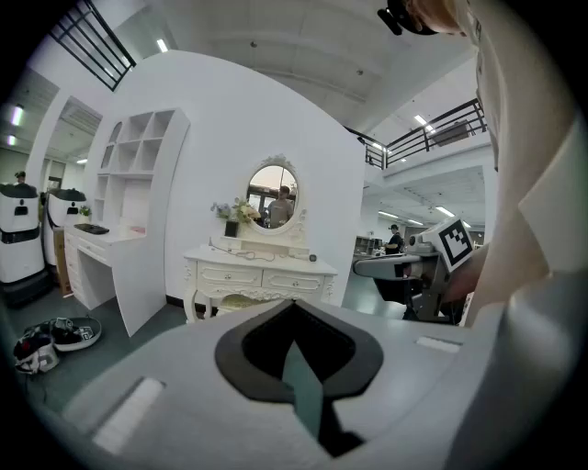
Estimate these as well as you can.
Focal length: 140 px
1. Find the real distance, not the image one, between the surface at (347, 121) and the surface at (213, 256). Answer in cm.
Best guess: 451.0 centimetres.
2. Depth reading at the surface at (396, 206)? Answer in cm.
445.3 centimetres or so.
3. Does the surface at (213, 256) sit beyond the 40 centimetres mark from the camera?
yes
